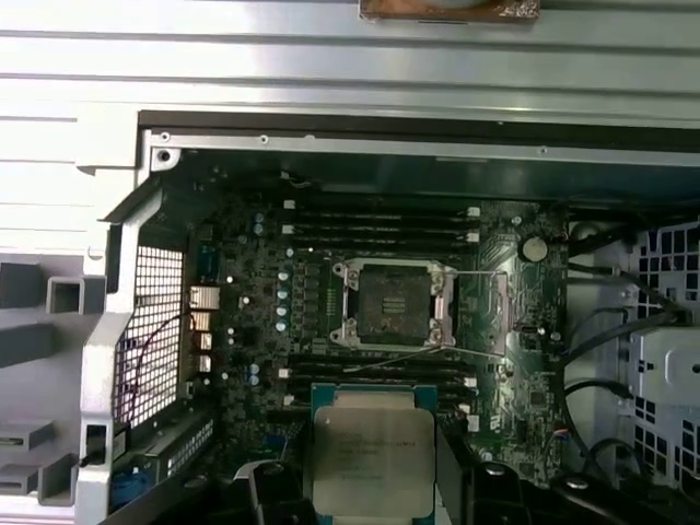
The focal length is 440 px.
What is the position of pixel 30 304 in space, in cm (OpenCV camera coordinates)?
(-27.8, 3.1, 37.3)

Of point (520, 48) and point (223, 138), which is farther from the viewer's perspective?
point (520, 48)

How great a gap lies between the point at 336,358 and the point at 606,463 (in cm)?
25.0

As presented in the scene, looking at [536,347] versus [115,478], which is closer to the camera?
[115,478]

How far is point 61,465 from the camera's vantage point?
13.95 inches

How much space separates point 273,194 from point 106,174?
0.160 m

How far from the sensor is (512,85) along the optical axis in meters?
0.383

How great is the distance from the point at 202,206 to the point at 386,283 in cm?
15.6

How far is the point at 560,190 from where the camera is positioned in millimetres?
318

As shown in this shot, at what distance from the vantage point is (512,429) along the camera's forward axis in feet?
1.169

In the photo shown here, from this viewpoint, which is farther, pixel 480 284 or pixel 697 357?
pixel 480 284

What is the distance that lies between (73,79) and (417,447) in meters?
0.435

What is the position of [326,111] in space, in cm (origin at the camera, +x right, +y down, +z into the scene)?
(-2.0, -14.1, 38.7)

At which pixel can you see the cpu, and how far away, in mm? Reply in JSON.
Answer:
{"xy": [371, 453], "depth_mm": 152}

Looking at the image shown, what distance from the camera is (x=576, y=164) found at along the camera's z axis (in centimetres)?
22.1

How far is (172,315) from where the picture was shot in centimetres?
31.2

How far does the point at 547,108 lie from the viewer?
15.00 inches

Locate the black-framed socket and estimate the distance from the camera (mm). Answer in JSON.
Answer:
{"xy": [394, 307], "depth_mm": 359}

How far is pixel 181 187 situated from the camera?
0.255 metres
